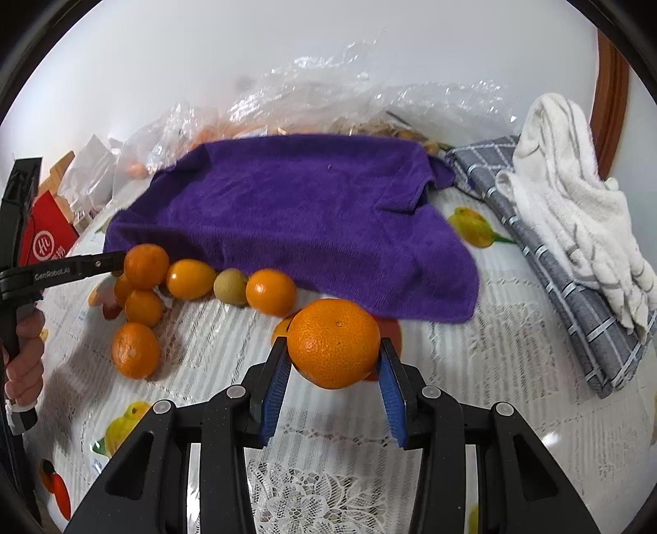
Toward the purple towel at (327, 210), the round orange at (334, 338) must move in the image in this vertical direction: up.
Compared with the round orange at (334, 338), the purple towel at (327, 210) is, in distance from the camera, farther.
